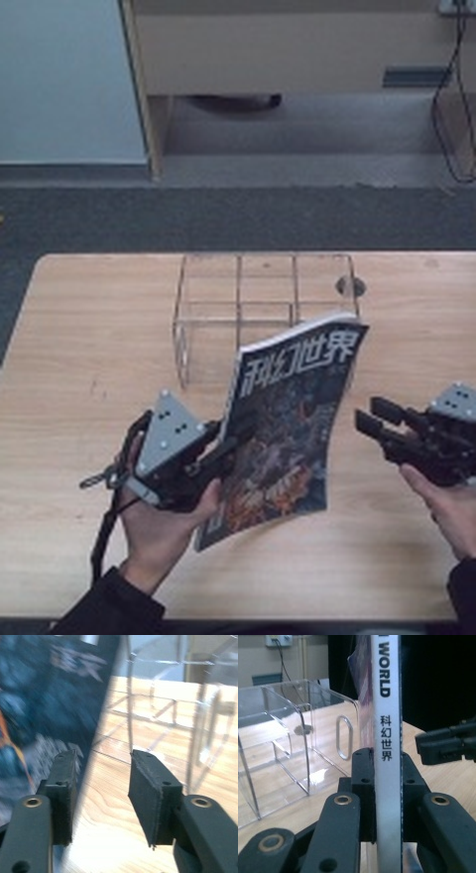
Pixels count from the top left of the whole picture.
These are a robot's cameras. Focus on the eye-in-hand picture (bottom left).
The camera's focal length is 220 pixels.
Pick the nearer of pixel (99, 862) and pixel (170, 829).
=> Pixel (170, 829), by the look of it.
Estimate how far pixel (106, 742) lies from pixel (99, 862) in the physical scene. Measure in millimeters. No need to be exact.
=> Roughly 191mm in a straight line.
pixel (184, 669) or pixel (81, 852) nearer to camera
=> Pixel (81, 852) is closer to the camera.
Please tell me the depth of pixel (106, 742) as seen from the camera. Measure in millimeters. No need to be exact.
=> I'd say 351mm.
